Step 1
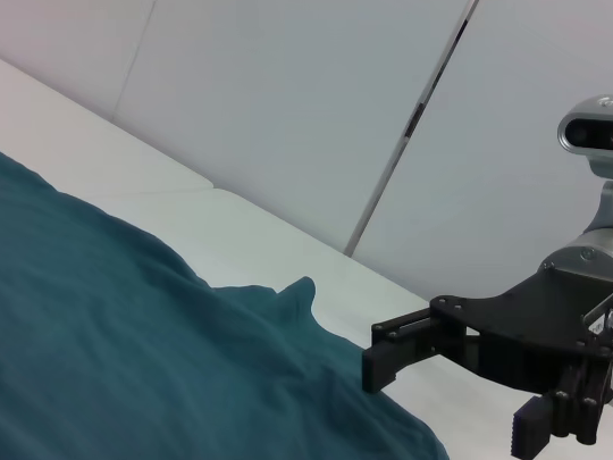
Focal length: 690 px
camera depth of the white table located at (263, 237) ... 75.7 centimeters
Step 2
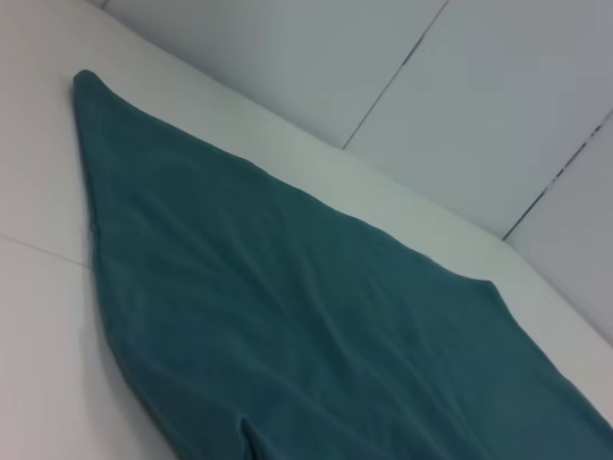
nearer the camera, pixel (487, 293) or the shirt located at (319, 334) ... the shirt located at (319, 334)
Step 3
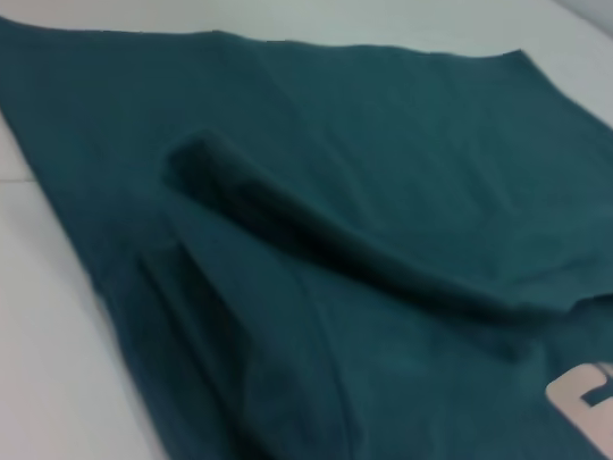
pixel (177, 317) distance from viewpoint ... 28.4 centimeters
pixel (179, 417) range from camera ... 25.4 centimeters
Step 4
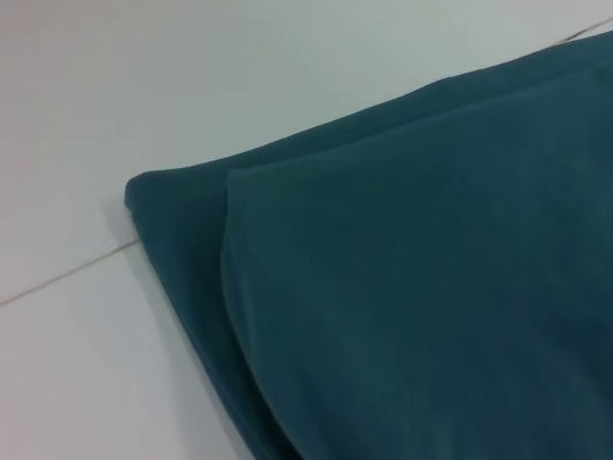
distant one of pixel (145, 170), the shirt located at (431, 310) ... pixel (145, 170)
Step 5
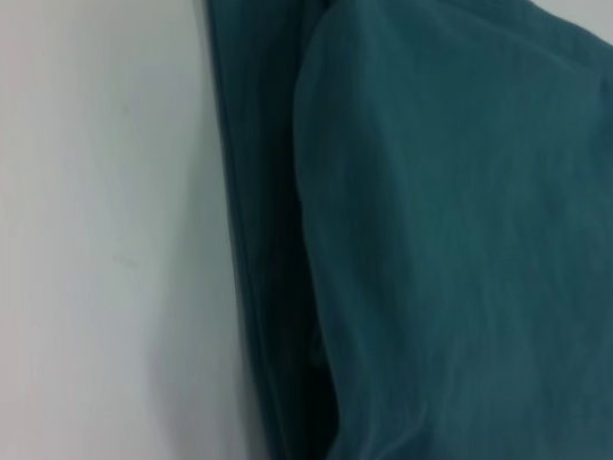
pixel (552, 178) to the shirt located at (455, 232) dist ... 8.5 centimeters
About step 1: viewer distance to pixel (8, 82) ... 88.4 centimeters
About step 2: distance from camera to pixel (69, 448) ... 24.2 centimeters
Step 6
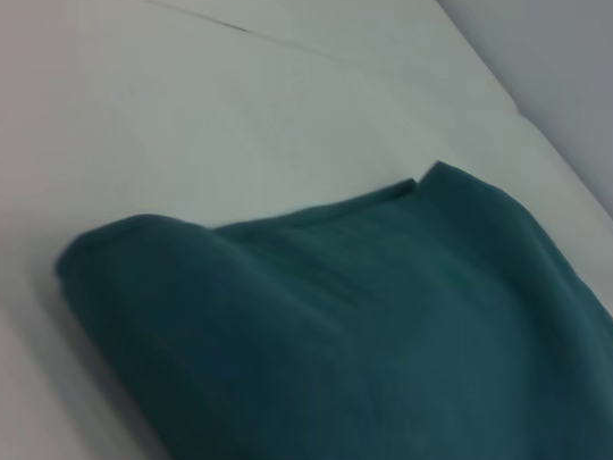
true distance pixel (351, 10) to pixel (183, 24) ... 25.6 centimeters
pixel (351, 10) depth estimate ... 58.8 centimeters
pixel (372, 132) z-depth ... 44.9 centimeters
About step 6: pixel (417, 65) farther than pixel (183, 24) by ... 24.9 centimeters
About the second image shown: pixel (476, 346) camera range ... 61.5 centimeters
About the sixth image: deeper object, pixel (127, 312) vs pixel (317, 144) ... pixel (317, 144)
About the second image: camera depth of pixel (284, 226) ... 57.3 centimeters
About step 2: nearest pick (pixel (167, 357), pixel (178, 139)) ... pixel (167, 357)
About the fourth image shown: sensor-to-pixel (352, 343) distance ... 25.0 centimeters
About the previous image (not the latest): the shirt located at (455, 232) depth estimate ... 24.7 centimeters
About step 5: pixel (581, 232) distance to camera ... 31.1 centimeters
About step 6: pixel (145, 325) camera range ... 19.6 centimeters
